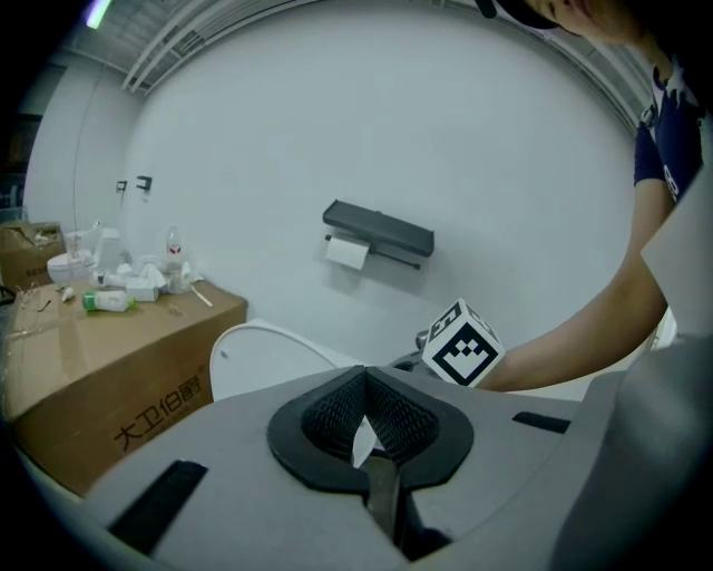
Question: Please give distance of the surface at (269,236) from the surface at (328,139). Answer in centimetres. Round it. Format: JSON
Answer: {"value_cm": 35}

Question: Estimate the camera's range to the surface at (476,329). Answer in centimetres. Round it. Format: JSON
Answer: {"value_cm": 14}

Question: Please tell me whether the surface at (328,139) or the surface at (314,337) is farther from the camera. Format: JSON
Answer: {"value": "surface at (314,337)"}

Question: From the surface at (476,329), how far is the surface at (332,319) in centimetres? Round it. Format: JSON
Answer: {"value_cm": 46}

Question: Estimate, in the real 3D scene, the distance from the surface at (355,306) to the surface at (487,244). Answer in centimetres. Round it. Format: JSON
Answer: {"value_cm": 44}

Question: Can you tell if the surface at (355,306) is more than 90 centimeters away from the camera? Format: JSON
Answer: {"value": false}

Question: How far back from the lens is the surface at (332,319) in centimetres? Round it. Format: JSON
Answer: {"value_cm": 55}

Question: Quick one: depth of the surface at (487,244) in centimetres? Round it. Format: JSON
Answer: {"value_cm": 42}

